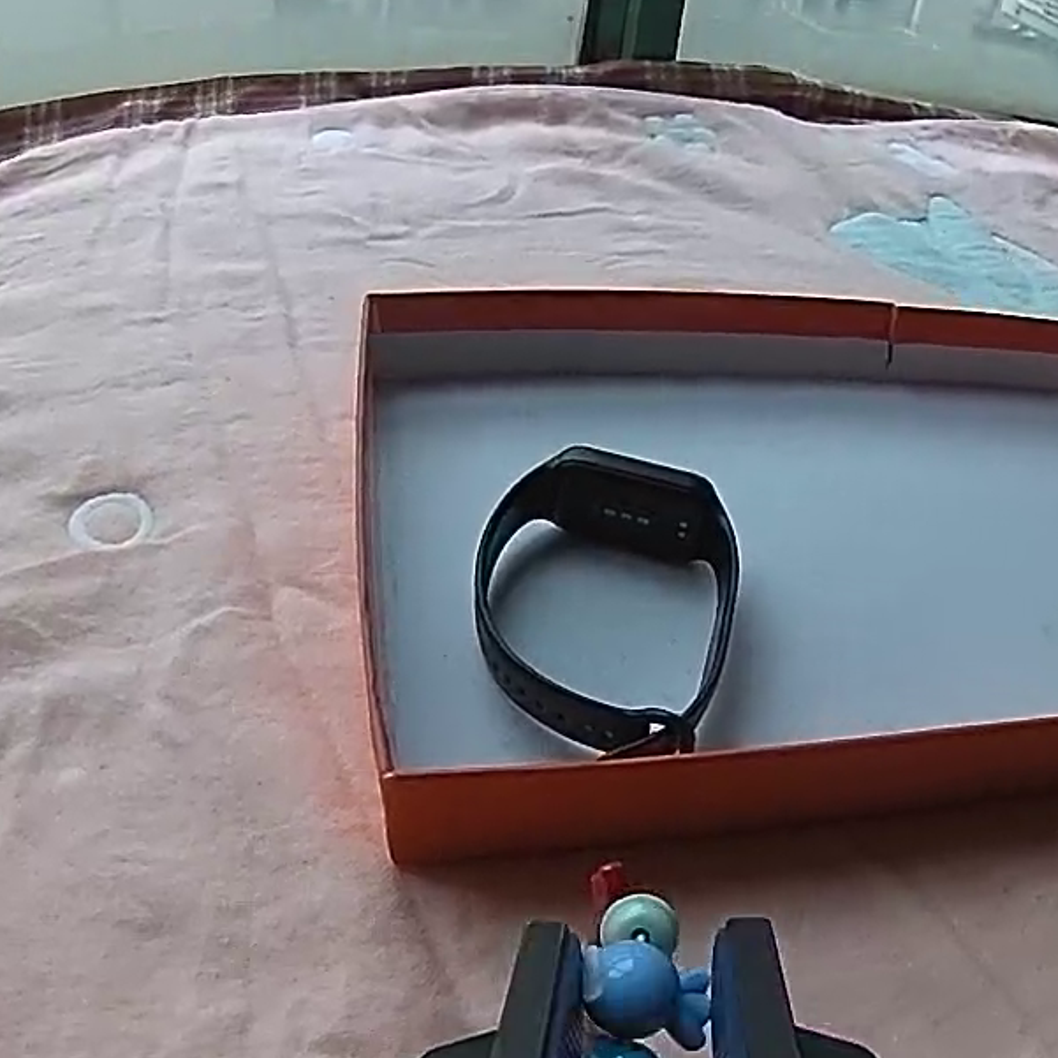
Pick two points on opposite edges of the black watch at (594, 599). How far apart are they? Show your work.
Real size ≈ 6.8 cm
Endpoints: (476, 573), (732, 631)
Size in the image = √((732 - 476)² + (631 - 573)²) = 262 px
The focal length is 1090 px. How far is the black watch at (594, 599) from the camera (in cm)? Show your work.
Depth = focal length · real size / size in the image = 1090 · 6.8 / 262 = 28.3 cm
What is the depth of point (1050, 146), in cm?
62.6
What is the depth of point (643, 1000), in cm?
11.8
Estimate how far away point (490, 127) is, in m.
0.503
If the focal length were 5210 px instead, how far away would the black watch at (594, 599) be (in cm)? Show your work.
Depth = focal length · real size / size in the image = 5210 · 6.8 / 262 = 135.2 cm
